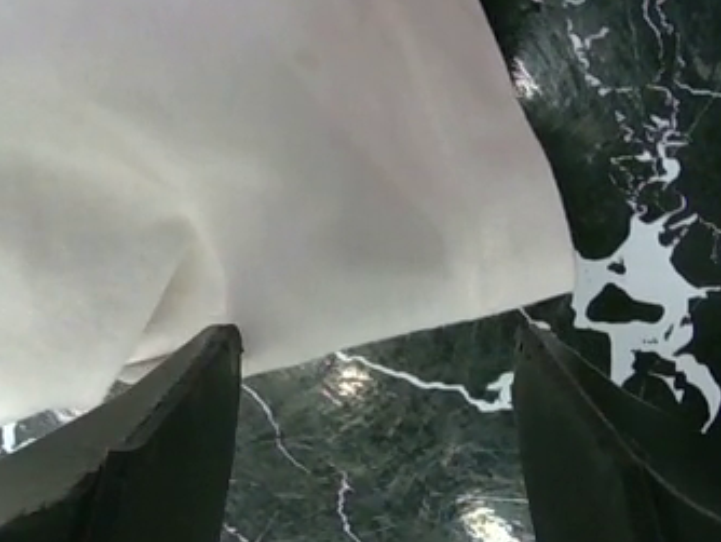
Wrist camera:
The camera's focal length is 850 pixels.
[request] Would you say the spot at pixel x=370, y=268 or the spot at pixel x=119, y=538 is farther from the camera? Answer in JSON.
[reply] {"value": "spot at pixel x=370, y=268"}
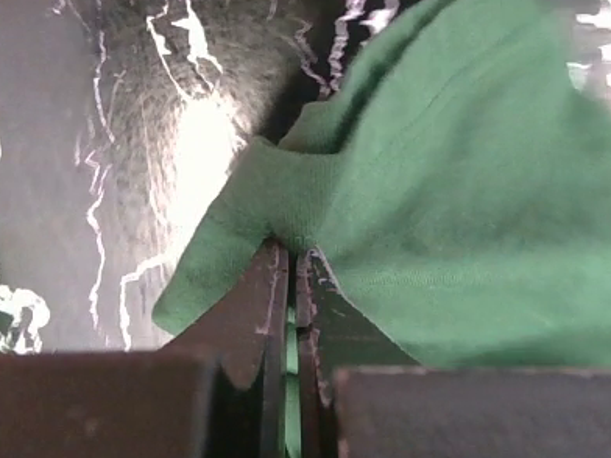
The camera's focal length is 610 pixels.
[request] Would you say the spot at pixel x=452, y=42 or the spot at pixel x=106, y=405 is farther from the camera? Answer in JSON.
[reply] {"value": "spot at pixel x=452, y=42"}
